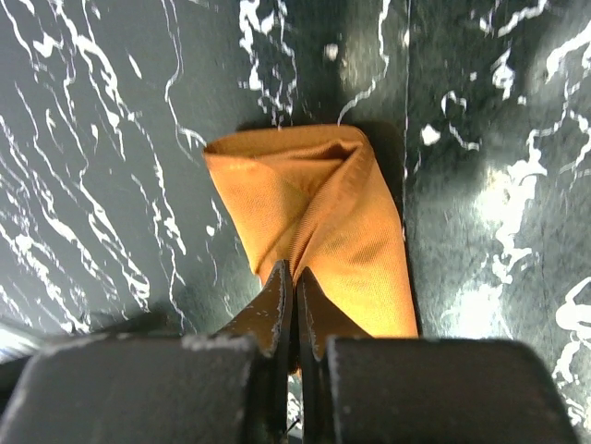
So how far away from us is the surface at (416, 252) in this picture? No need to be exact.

17 cm from the camera.

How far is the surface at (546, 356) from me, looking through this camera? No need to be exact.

17 cm.

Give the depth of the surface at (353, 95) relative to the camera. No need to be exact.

Its depth is about 14 cm.

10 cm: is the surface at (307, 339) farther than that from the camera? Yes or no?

No

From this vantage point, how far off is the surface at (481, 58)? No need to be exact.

That's 12 cm.

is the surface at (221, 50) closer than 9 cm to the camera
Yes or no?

No

